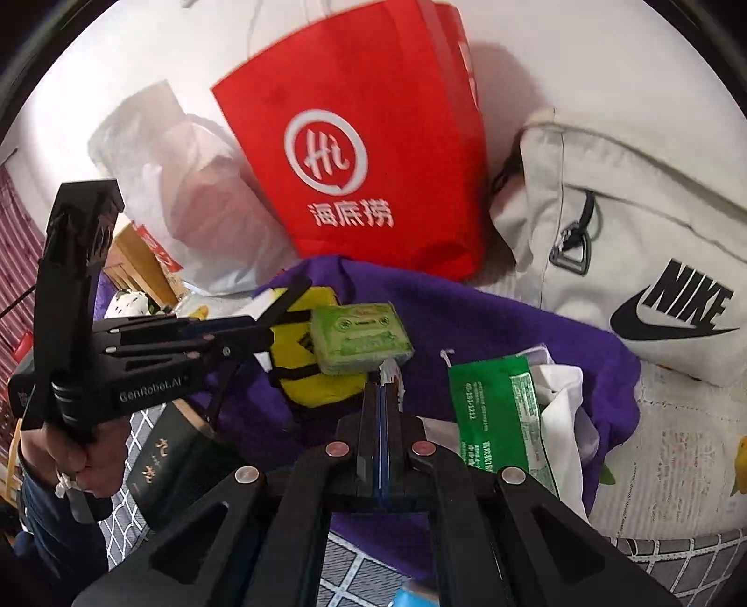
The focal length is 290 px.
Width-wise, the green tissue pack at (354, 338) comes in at 7.4 cm.
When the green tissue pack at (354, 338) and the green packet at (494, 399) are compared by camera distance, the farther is the green tissue pack.
